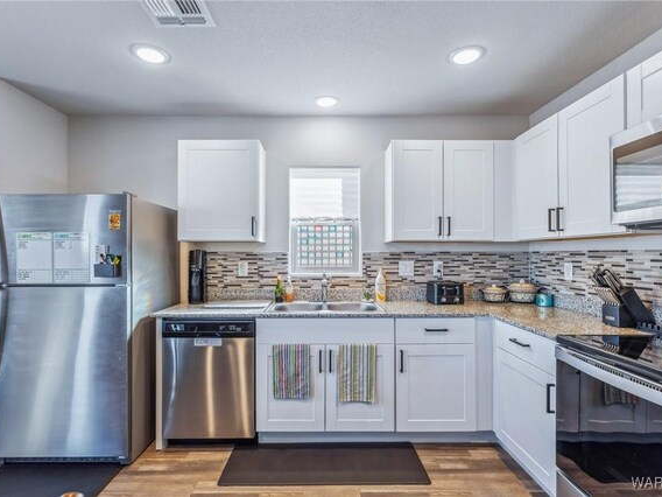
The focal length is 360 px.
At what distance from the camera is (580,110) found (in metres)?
2.00

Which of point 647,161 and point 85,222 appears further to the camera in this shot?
point 85,222

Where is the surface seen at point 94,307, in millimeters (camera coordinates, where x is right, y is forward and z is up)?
(-1429, 2122, -357)

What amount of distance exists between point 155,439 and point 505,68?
11.0ft

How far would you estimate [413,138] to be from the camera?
9.90 feet

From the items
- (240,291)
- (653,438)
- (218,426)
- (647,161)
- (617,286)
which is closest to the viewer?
(653,438)

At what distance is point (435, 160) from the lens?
2.71 m

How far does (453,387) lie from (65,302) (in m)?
2.49

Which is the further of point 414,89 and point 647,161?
point 414,89

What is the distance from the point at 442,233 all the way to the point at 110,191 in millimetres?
2760

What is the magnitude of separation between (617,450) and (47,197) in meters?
3.11

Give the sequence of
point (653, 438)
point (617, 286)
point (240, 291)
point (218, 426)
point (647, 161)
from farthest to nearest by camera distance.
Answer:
point (240, 291) → point (218, 426) → point (617, 286) → point (647, 161) → point (653, 438)

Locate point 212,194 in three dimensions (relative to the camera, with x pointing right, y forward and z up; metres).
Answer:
(-0.89, 2.66, 0.41)

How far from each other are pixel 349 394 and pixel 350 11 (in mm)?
2178

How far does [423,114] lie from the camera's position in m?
3.01

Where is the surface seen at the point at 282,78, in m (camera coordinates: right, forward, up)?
(-0.32, 2.35, 1.12)

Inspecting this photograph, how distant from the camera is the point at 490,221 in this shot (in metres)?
2.74

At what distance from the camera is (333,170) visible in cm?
307

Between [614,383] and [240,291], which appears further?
[240,291]

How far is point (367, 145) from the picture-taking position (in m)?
3.03

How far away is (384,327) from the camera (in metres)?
2.35

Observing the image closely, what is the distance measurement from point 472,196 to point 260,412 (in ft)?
7.14

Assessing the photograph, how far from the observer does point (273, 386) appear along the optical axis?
2.32 meters
